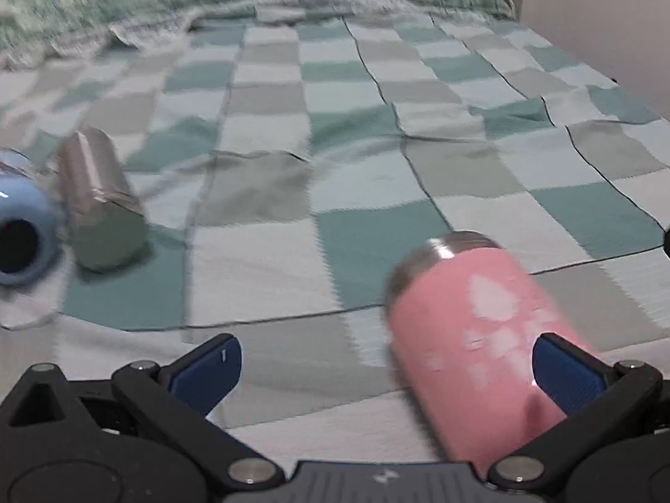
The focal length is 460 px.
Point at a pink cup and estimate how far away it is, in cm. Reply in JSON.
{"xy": [466, 314], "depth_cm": 19.6}
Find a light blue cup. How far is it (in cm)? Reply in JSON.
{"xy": [13, 220], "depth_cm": 24.9}
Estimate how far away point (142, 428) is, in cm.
7.5
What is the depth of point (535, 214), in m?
0.390
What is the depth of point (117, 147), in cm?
43.3
